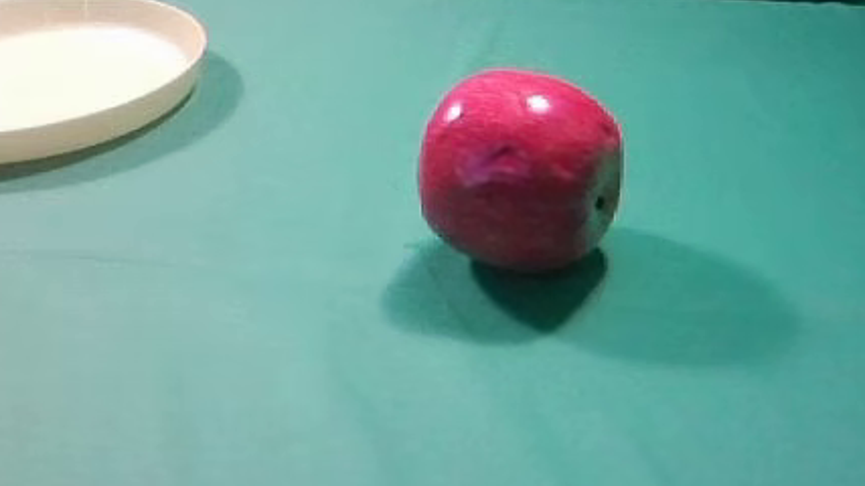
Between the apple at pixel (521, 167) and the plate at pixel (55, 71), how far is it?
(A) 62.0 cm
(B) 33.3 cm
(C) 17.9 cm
B

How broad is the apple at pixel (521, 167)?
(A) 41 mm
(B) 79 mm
B

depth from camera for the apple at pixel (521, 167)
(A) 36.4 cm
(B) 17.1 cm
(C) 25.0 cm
A

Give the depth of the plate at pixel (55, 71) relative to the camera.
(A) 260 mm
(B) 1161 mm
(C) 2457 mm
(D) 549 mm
D

